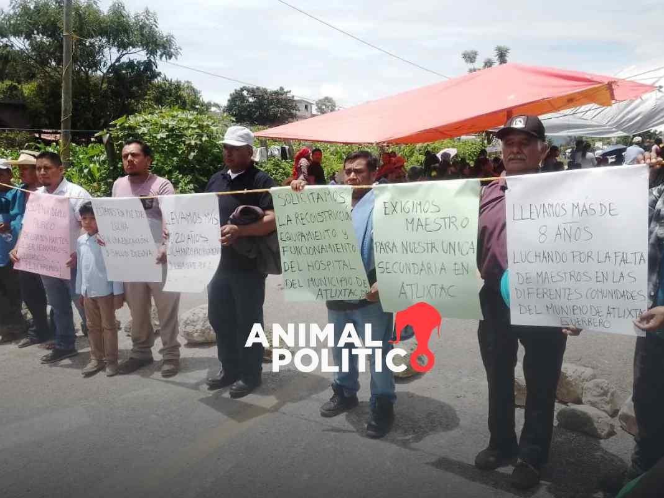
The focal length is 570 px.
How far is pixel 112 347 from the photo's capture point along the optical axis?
16.2ft

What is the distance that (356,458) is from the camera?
3.39 meters

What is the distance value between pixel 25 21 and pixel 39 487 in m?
36.7

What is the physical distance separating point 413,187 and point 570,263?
0.92 meters

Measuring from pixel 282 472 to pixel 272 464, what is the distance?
0.42ft

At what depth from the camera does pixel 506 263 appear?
3.00 meters

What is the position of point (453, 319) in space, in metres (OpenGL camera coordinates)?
(1.30, -0.76, -6.10)

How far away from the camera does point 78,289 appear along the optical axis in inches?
196

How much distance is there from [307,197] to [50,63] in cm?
3757

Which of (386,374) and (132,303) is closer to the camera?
(386,374)

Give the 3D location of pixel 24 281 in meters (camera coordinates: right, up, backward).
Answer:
(-3.10, -0.33, -5.83)

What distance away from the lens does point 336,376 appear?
13.4 ft

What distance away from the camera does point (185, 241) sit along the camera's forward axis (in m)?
4.24

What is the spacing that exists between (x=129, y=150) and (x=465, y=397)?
10.7ft

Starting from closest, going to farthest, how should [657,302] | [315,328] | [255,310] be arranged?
[657,302] → [255,310] → [315,328]

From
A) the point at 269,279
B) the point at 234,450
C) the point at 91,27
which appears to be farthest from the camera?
the point at 91,27

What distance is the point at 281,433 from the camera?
3775 mm

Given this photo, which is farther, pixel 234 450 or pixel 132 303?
pixel 132 303

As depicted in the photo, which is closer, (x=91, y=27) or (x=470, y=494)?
(x=470, y=494)

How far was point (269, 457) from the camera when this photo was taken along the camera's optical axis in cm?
346

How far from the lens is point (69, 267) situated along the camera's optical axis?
499cm

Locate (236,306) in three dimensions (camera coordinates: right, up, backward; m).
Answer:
(-0.74, -0.45, -4.46)

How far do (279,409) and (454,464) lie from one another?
4.61 feet
